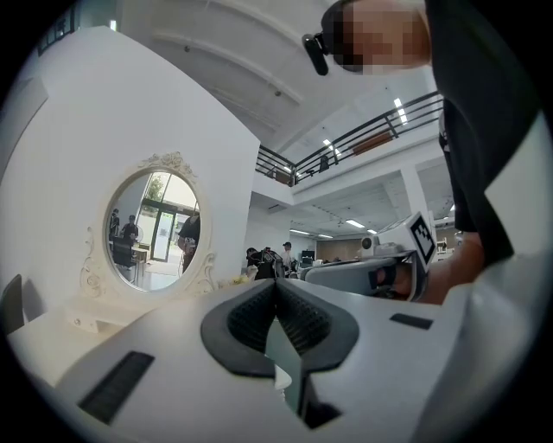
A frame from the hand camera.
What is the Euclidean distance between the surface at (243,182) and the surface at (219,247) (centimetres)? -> 43.2 centimetres.
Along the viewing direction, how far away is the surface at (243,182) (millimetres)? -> 810 millimetres.
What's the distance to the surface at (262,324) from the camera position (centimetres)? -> 8.4 centimetres.
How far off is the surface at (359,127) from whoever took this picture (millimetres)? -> 2130 millimetres.
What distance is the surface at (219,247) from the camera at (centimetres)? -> 64.4 centimetres.
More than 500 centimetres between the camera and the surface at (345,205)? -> No.
